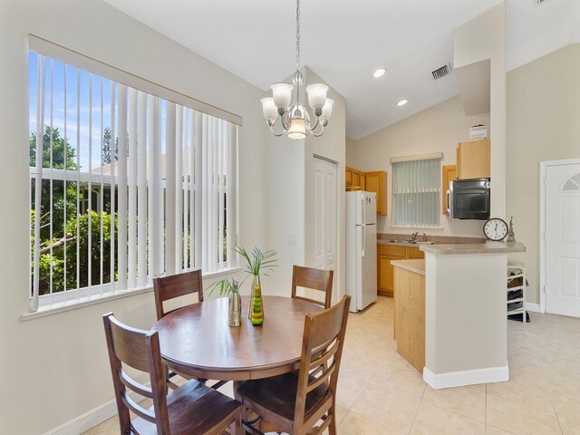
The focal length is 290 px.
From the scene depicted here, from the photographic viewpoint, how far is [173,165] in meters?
2.39

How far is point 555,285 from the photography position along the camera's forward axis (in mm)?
4000

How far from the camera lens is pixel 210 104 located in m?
2.69

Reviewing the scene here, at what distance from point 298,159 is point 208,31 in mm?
1413

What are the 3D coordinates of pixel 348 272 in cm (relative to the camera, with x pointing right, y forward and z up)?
(84, 418, -79)

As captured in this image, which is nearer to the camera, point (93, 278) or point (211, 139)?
point (93, 278)

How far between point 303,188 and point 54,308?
226 cm

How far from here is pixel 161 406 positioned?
108 cm

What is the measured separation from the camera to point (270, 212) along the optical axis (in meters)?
3.35

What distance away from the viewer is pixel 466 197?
366 centimetres

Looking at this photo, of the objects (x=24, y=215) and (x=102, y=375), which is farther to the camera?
(x=102, y=375)

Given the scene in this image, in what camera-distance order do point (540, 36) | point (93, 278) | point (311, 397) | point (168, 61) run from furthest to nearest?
point (540, 36) > point (168, 61) > point (93, 278) > point (311, 397)

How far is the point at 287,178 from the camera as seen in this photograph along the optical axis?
127 inches

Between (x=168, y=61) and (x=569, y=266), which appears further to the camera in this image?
(x=569, y=266)

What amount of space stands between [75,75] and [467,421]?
3.39 m

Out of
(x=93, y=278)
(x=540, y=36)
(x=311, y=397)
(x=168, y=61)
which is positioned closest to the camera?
(x=311, y=397)

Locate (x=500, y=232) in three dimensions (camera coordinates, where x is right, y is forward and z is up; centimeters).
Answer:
(197, 271, -14)

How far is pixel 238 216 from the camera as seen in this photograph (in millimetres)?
3025

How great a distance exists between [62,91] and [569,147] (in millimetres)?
5554

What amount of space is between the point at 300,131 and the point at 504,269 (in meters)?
2.05

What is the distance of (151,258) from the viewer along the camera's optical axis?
2254mm

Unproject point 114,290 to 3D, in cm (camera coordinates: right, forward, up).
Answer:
(-124, 204, -51)

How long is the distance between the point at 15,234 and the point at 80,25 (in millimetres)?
1321
